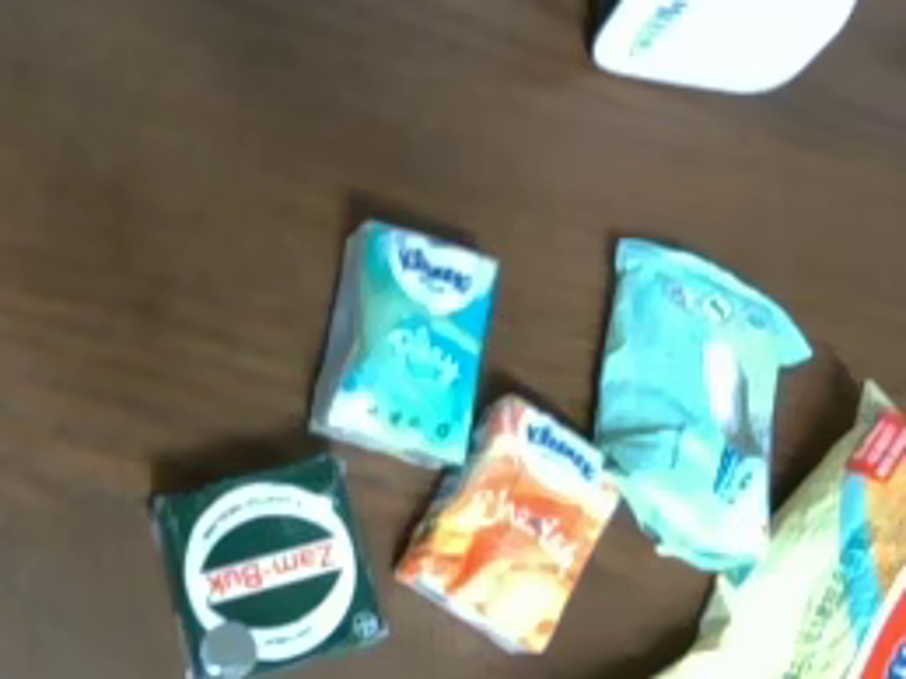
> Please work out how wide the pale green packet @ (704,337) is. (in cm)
6.3
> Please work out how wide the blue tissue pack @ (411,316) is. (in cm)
5.2
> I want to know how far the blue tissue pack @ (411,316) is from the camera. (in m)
0.380
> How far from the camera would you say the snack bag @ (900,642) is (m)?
0.366
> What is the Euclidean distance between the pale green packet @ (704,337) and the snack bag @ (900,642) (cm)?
12.0
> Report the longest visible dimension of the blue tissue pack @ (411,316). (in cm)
7.6
